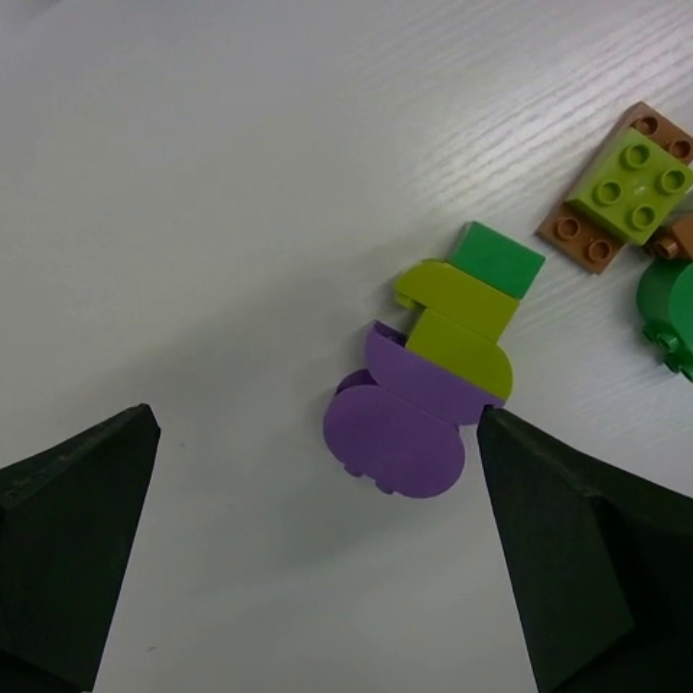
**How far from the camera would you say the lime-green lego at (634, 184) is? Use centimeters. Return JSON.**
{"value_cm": 21.2}

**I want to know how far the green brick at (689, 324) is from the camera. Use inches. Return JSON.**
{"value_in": 8.5}

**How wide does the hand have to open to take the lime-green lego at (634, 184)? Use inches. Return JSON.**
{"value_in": 1.3}

